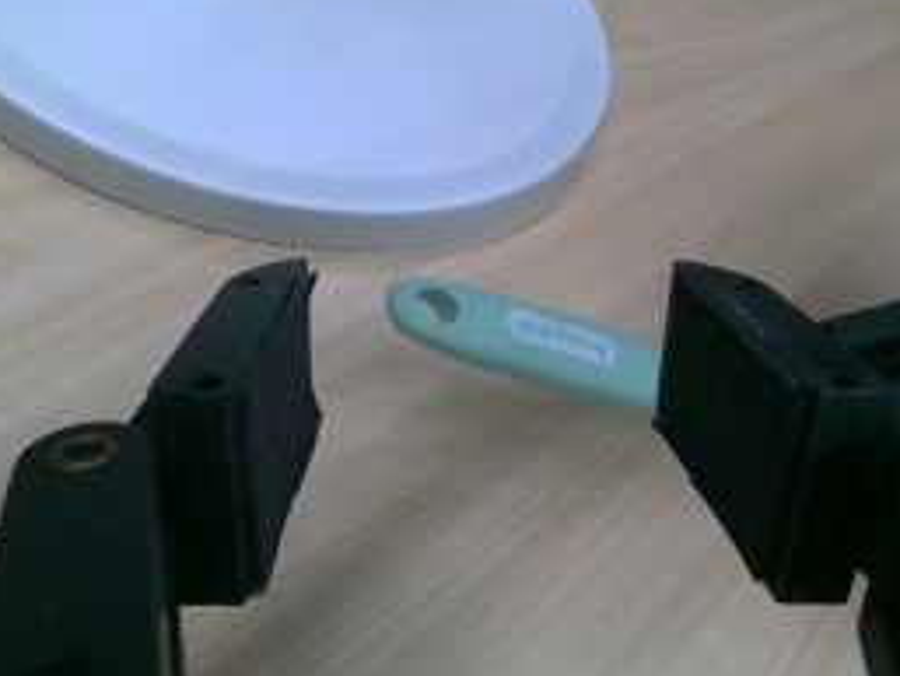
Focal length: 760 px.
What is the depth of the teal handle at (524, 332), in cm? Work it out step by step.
Physical span ≈ 1.4 cm
Edges: (512, 376), (533, 306)
Span in the image = √((533 - 512)² + (376 - 306)²) = 73 px
Depth = focal length · physical span / span in the image = 760 · 1.4 / 73 = 14.6 cm
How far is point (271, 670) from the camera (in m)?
0.123
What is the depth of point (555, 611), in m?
0.146
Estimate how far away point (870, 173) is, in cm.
29.2
